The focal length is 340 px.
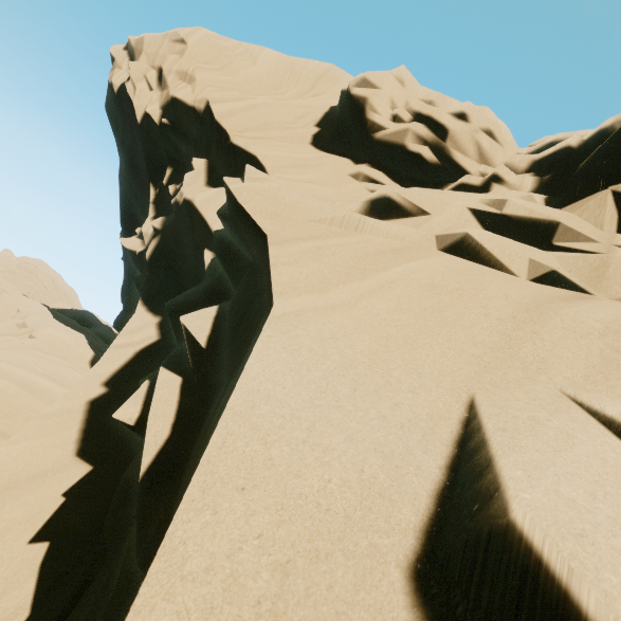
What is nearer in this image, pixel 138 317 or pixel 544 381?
pixel 544 381

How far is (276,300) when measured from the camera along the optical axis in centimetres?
235

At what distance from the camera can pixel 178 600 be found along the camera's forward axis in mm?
728

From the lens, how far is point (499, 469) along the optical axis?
32.5 inches

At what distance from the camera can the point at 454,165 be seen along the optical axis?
815 cm

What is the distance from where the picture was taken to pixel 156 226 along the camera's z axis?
36.0 feet

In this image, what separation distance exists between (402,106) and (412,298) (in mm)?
9155

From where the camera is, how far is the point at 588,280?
3.22 m

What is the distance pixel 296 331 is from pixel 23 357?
35.7ft

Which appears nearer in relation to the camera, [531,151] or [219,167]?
[531,151]

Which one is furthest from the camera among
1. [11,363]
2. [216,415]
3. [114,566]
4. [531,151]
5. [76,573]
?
[11,363]

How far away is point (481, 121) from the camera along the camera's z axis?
7961mm

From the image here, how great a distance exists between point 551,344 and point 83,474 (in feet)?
20.8

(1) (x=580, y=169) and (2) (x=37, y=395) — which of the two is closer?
(1) (x=580, y=169)

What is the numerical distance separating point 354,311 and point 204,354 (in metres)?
1.89

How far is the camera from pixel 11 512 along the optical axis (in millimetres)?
4701

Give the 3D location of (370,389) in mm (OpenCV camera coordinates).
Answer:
(252, 328, 1418)

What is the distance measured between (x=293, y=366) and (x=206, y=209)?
299 inches

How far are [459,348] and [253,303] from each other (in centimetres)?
187

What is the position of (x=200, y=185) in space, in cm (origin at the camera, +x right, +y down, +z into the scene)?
(-335, -383, 1026)

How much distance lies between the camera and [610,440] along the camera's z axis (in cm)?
103

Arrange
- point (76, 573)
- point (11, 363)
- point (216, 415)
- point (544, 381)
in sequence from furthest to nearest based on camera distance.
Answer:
point (11, 363) > point (76, 573) > point (216, 415) > point (544, 381)

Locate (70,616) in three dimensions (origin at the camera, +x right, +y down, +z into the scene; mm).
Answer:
(-2525, 3210, 3697)
